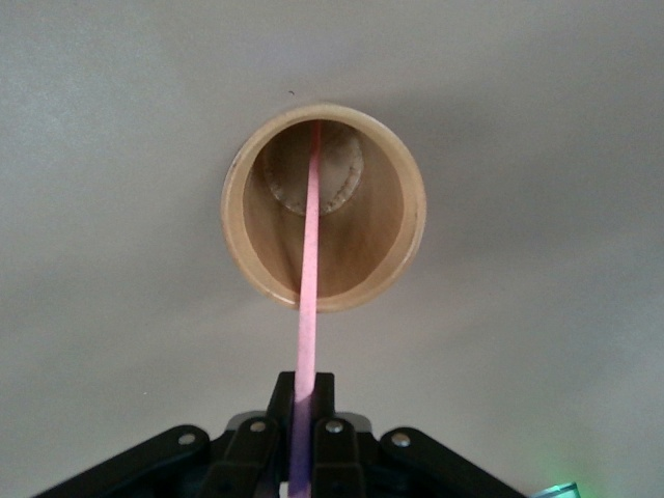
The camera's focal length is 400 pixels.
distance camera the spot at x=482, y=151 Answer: 270 mm or so.
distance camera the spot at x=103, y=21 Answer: 221 mm or so.
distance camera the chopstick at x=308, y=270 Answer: 167 mm or so.
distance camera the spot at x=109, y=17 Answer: 221 mm or so.
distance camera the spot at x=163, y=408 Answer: 325 mm or so.
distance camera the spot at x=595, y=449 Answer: 398 mm or so.
